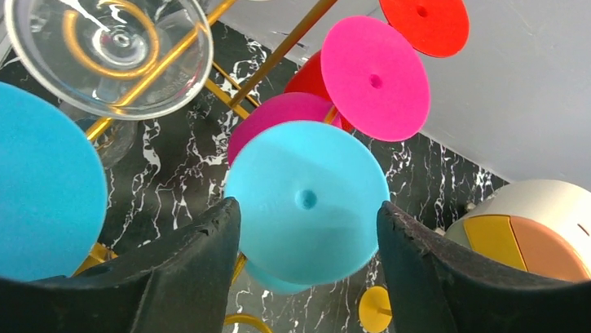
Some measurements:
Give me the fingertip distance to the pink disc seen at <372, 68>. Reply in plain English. From the fingertips, the distance to the pink disc seen at <372, 68> comes to 3.6 in.
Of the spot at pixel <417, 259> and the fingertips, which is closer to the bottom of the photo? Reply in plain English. The spot at pixel <417, 259> is nearer the bottom of the photo than the fingertips.
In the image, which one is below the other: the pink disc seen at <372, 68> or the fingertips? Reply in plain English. The fingertips appear below the pink disc seen at <372, 68> in the image.
